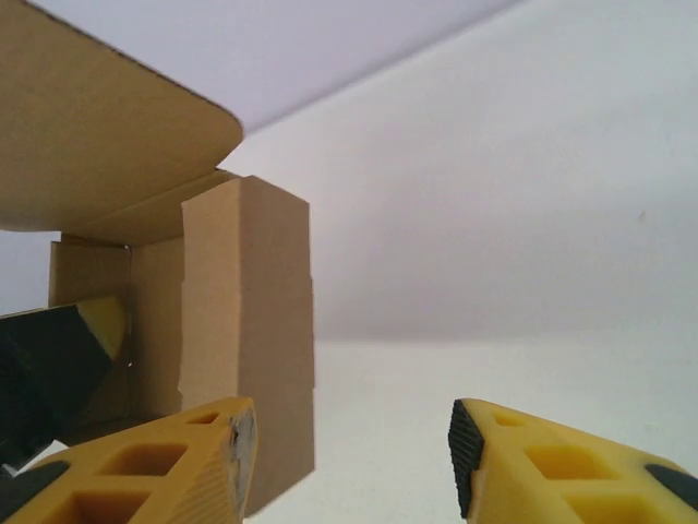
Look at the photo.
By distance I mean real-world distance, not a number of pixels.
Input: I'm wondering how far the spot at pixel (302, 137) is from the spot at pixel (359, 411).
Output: 36 cm
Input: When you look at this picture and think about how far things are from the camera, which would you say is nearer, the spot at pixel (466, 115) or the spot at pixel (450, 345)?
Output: the spot at pixel (450, 345)
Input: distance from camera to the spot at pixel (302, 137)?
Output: 54 cm
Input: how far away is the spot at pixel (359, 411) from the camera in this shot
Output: 30 cm
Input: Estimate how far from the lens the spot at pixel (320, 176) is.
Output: 47 cm
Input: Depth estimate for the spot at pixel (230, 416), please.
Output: 8 cm
